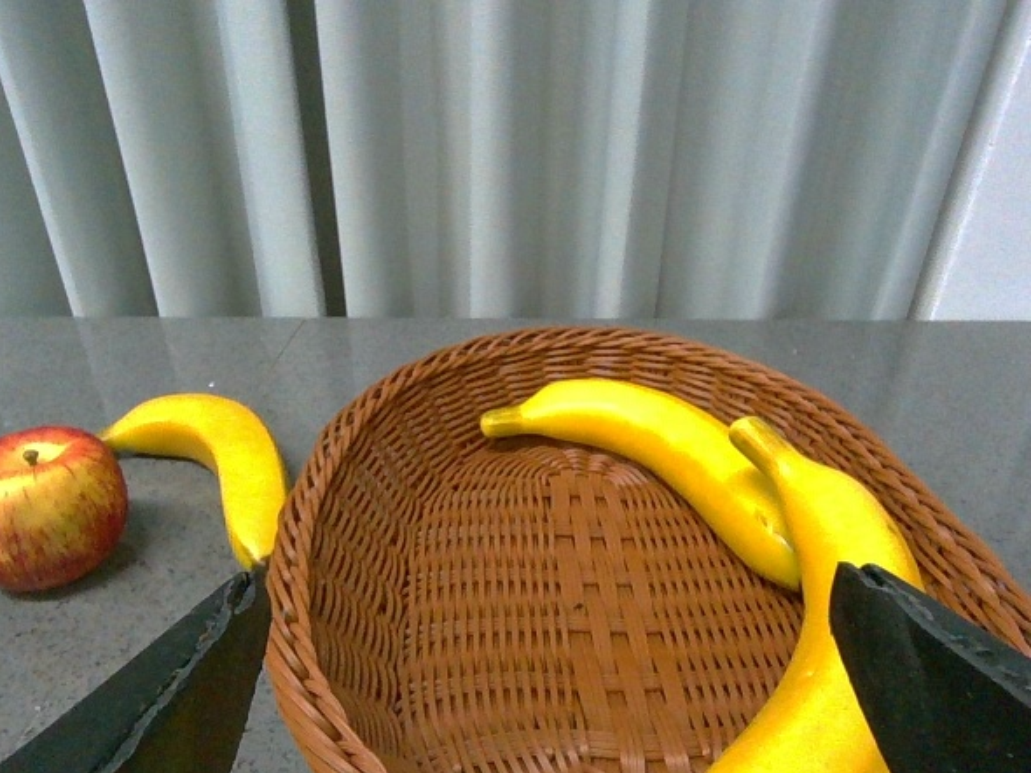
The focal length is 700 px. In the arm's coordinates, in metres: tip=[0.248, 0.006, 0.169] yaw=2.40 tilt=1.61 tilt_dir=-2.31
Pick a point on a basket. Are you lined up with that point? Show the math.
Basket: at (519, 646)
Spot straight below the gripper: below the picture
Offset right in the picture ≈ 0.006 m
Offset up in the picture ≈ 0.129 m
Picture right, in the arm's axes = (cos(yaw), sin(yaw)) = (cos(2.40), sin(2.40)) = (-0.737, 0.675)
Picture up, in the arm's axes = (-sin(yaw), cos(yaw)) = (-0.675, -0.737)
Move = offset right × picture right + offset up × picture up = 0.006 × (-0.737, 0.675) + 0.129 × (-0.675, -0.737) = (-0.091, -0.091) m
Target = tip + move = (0.248, 0.006) + (-0.091, -0.091) = (0.157, -0.085) m
Length of the move = √((-0.091)² + (-0.091)²) = 0.129 m
Lined up (within 0.02 m)? 0.129 ≥ 0.02, so no
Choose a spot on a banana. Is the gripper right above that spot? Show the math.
Banana: at (210, 429)
Spot straight below the gripper: below the picture
Offset right in the picture ≈ -0.160 m
Offset up in the picture ≈ 0.267 m
Picture right, in the arm's axes = (cos(yaw), sin(yaw)) = (cos(2.40), sin(2.40)) = (-0.737, 0.675)
Picture up, in the arm's axes = (-sin(yaw), cos(yaw)) = (-0.675, -0.737)
Move = offset right × picture right + offset up × picture up = -0.160 × (-0.737, 0.675) + 0.267 × (-0.675, -0.737) = (-0.062, -0.305) m
Target = tip + move = (0.248, 0.006) + (-0.062, -0.305) = (0.186, -0.299) m
Length of the move = √((-0.062)² + (-0.305)²) = 0.311 m
Lined up (within 0.02 m)? 0.311 ≥ 0.02, so no
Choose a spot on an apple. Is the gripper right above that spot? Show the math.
Apple: at (35, 502)
Spot straight below the gripper: below the picture
Offset right in the picture ≈ -0.203 m
Offset up in the picture ≈ 0.173 m
Picture right, in the arm's axes = (cos(yaw), sin(yaw)) = (cos(2.40), sin(2.40)) = (-0.737, 0.675)
Picture up, in the arm's axes = (-sin(yaw), cos(yaw)) = (-0.675, -0.737)
Move = offset right × picture right + offset up × picture up = -0.203 × (-0.737, 0.675) + 0.173 × (-0.675, -0.737) = (0.033, -0.265) m
Target = tip + move = (0.248, 0.006) + (0.033, -0.265) = (0.281, -0.259) m
Length of the move = √(0.033² + (-0.265)²) = 0.267 m
Lined up (within 0.02 m)? 0.267 ≥ 0.02, so no
